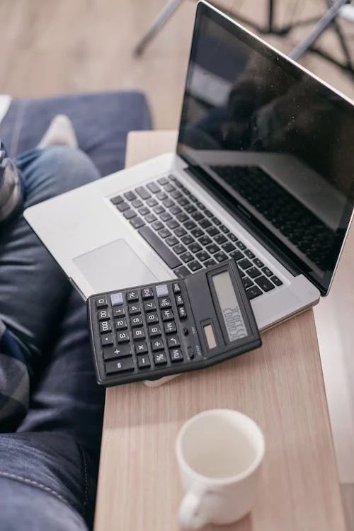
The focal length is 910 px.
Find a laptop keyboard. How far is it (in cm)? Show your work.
Pixel: (190, 233)
Opposite edges: (126, 192), (273, 288)
Span in pixels = sqrt((273 - 126)^2 + (288 - 192)^2) = 176 px
Actual span: about 22.9 cm
Distance = focal length * actual span / span in pixels = 910 * 22.9 / 176 = 118.4 cm
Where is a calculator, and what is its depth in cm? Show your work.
Pixel: (170, 326)
Opposite edges: (91, 345), (250, 306)
Span in pixels = sqrt((250 - 91)^2 + (345 - 306)^2) = 164 px
Actual span: about 18.7 cm
Distance = focal length * actual span / span in pixels = 910 * 18.7 / 164 = 103.8 cm
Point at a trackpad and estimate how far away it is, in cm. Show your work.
Pixel: (114, 267)
Opposite edges: (73, 263), (153, 273)
Span in pixels = sqrt((153 - 73)^2 + (273 - 263)^2) = 81 px
Actual span: about 10.0 cm
Distance = focal length * actual span / span in pixels = 910 * 10.0 / 81 = 112.3 cm
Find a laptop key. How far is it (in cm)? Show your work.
Pixel: (159, 247)
Opposite edges: (141, 227), (178, 266)
Span in pixels = sqrt((178 - 141)^2 + (266 - 227)^2) = 54 px
Actual span: about 6.8 cm
Distance = focal length * actual span / span in pixels = 910 * 6.8 / 54 = 114.6 cm
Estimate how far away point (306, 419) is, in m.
0.992
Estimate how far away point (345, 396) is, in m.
1.510
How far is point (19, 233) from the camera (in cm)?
131.6
